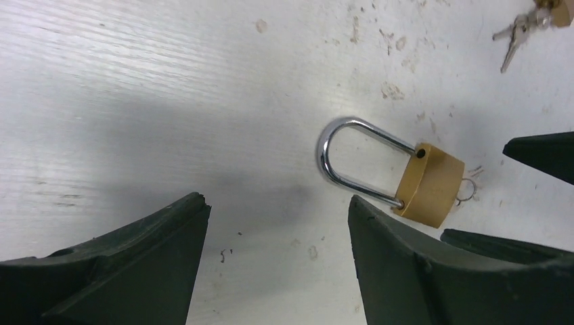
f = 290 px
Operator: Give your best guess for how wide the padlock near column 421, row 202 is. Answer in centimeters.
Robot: 4.6
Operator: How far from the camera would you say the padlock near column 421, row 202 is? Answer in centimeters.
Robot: 21.3
